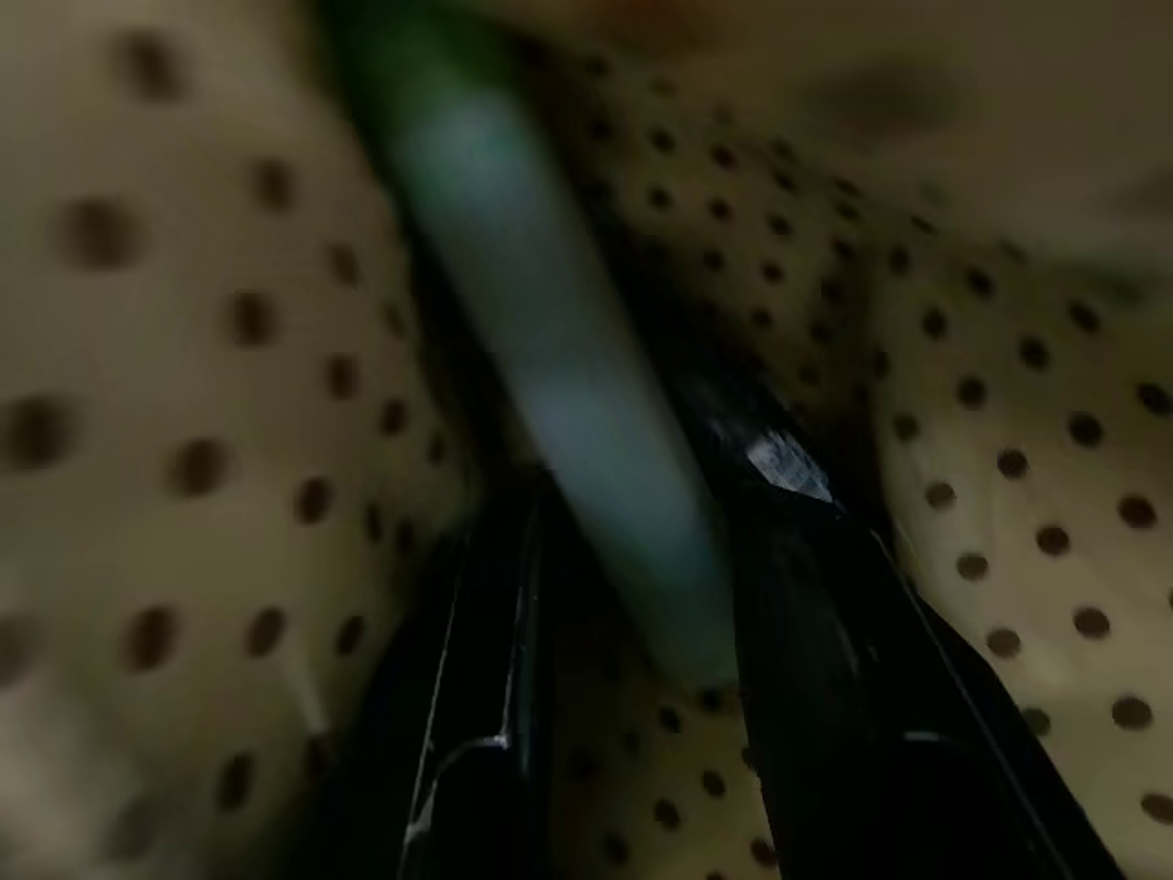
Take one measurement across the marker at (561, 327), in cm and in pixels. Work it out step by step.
Physical span ≈ 1.6 cm
Opposite edges: (493, 364), (619, 298)
Span in the image = √((619 - 493)² + (364 - 298)²) = 142 px
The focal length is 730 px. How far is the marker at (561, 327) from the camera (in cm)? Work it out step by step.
Distance = focal length · physical span / span in the image = 730 · 1.6 / 142 = 8.2 cm
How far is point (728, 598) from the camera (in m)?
0.091
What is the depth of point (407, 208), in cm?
7.3
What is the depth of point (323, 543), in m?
0.066
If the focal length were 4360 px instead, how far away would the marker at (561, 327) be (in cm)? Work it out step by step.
Distance = focal length · physical span / span in the image = 4360 · 1.6 / 142 = 49.1 cm
